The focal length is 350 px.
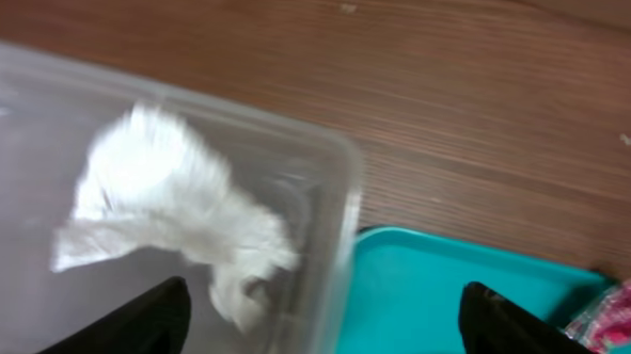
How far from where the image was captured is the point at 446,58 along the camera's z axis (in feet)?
1.006

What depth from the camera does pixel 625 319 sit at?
238 millimetres

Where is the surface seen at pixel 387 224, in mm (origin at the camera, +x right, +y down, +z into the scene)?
(58, 39, 281)

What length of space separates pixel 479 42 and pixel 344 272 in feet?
0.846

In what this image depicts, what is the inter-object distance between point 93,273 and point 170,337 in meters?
0.224

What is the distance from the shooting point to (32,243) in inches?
10.44

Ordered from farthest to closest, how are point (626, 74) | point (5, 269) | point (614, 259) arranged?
1. point (626, 74)
2. point (614, 259)
3. point (5, 269)

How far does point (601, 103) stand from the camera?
1.001 ft

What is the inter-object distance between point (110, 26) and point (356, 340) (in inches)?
13.07

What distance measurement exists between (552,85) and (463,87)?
0.084 m

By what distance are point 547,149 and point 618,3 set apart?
136 millimetres

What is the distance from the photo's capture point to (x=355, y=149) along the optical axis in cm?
18.1

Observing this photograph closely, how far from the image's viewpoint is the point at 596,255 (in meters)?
0.283

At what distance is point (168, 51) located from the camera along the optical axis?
29.9 cm

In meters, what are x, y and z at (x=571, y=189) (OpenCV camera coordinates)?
(0.223, 0.011, 0.292)

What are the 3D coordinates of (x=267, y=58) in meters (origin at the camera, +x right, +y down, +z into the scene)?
(-0.041, -0.103, 0.301)

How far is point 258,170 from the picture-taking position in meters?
0.270

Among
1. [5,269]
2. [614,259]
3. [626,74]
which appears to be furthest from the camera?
[626,74]

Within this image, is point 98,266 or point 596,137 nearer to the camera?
point 98,266

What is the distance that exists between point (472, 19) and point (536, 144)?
0.421ft

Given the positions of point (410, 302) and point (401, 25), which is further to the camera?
point (401, 25)

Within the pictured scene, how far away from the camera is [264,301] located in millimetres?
260

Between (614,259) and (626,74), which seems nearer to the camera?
(614,259)
